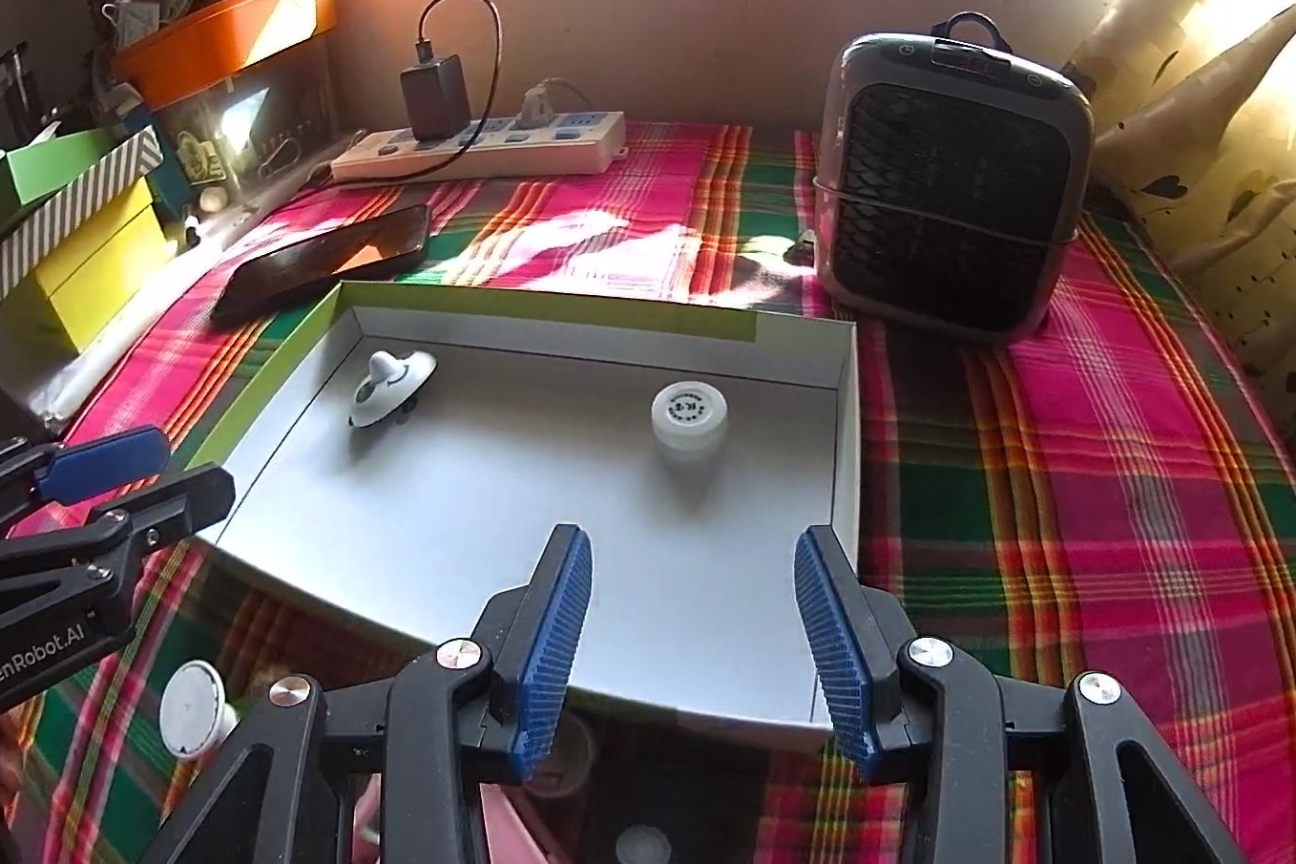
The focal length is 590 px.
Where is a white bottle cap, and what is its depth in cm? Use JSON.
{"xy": [689, 413], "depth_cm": 20.5}
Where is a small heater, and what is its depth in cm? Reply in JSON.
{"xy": [954, 151], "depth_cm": 20.1}
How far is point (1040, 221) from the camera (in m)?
0.20
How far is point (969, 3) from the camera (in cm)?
37.2
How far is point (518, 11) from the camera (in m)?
0.47
